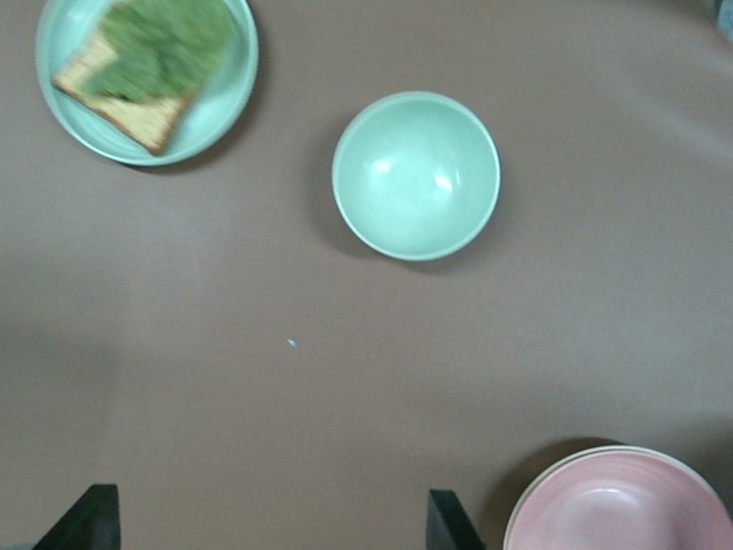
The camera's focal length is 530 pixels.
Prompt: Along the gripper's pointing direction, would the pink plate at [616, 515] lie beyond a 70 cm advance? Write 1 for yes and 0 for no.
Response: 0

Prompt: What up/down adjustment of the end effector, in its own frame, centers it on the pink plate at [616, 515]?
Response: 14.0 cm down

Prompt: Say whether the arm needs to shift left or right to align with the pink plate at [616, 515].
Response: Right

